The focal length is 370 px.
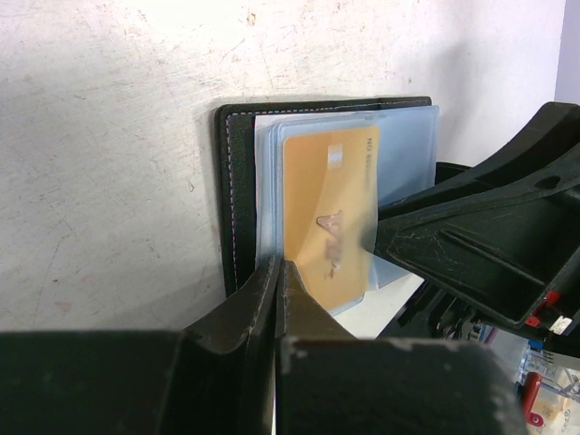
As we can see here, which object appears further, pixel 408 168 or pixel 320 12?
pixel 408 168

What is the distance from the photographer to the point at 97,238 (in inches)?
4.12

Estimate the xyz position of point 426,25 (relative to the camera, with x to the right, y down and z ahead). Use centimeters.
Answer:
(7.9, -11.1, 21.3)

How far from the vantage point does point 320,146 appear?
0.483 feet

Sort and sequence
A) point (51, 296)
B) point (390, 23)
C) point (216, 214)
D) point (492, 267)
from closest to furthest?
point (51, 296) → point (216, 214) → point (492, 267) → point (390, 23)

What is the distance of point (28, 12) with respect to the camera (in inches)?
3.36

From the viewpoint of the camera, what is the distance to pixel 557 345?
0.955 feet

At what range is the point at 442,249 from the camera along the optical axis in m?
0.170

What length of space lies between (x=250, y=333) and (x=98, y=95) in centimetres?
7.5

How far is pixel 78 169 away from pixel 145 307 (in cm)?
4.8

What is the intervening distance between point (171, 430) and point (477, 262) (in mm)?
166

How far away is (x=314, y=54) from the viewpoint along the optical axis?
153mm

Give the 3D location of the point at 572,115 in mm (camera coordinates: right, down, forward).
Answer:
(137, -49, 177)

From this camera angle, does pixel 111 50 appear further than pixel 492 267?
No

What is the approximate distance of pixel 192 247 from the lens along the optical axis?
127mm

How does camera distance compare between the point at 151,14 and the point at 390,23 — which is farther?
the point at 390,23

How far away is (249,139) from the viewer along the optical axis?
0.130 meters

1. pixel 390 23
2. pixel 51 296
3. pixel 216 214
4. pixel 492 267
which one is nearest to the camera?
pixel 51 296

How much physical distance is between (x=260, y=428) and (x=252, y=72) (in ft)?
0.367

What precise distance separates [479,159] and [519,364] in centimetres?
52.9

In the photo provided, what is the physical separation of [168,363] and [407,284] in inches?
9.75

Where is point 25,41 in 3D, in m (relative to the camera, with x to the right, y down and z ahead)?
(-0.061, -0.041, 0.086)

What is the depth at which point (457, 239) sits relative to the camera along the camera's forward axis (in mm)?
166
